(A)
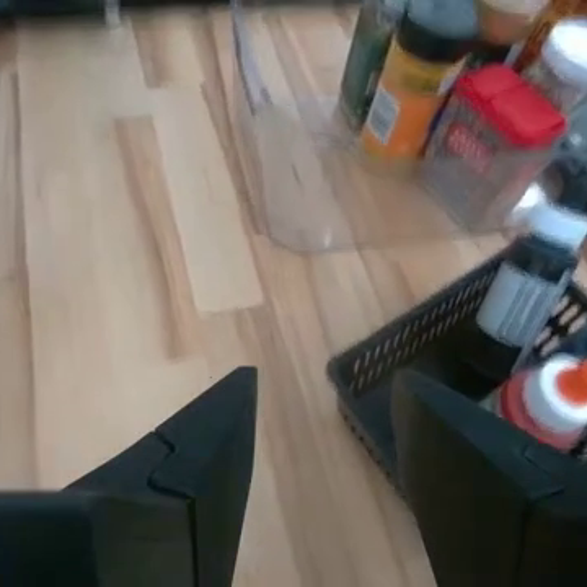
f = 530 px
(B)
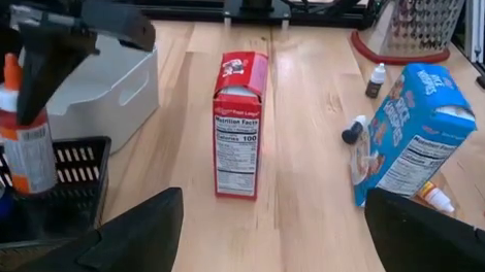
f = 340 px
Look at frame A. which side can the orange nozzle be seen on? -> Right.
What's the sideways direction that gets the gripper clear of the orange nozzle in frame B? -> Right.
